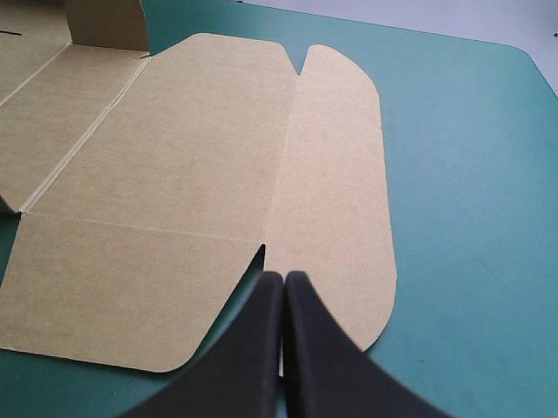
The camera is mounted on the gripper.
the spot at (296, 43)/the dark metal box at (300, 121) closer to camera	Not visible.
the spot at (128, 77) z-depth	19.3 in.
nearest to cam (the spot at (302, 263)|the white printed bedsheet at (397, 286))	No white printed bedsheet in this image.
